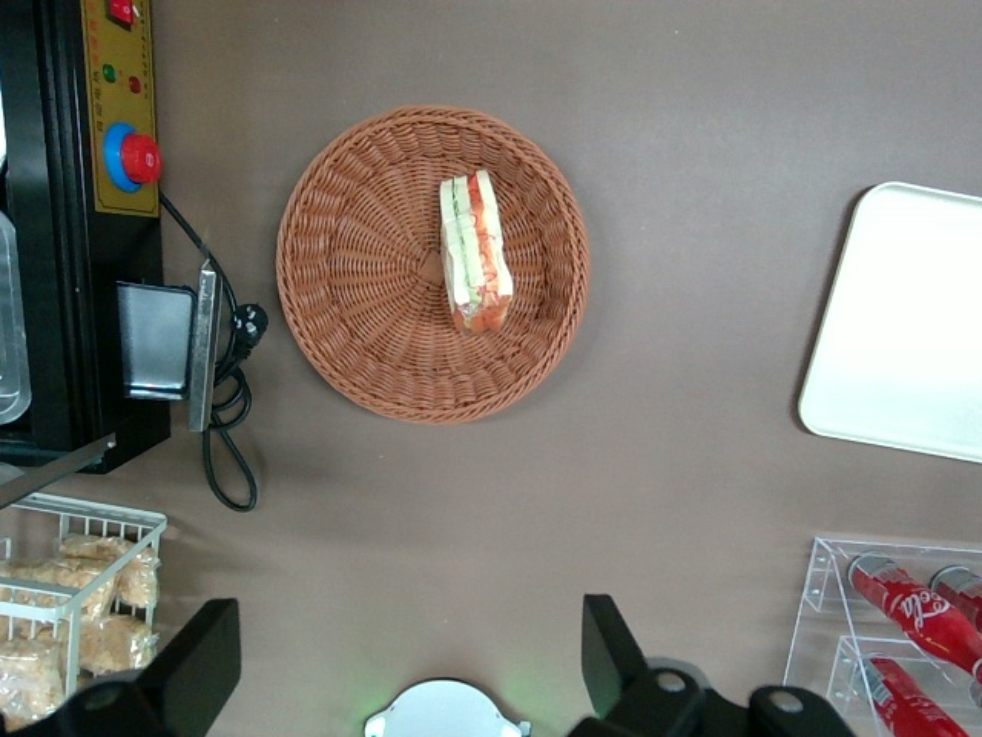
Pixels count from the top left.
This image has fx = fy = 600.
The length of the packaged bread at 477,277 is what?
About 14.3 cm
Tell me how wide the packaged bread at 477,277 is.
About 5.3 cm
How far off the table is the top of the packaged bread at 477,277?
About 10.8 cm
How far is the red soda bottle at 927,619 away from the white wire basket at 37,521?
About 94.1 cm
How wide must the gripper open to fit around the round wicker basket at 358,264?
About 28.9 cm
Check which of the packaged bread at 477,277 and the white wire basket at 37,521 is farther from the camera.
The white wire basket
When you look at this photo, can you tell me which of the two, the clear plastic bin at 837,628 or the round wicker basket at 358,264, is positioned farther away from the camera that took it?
The clear plastic bin
